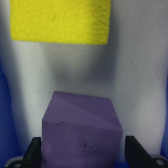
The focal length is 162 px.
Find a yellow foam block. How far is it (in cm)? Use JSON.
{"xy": [60, 20], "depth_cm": 9.6}
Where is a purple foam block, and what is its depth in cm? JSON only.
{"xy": [81, 134], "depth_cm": 12.0}
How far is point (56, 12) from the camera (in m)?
0.09
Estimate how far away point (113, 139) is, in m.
0.12
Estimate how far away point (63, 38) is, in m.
0.10
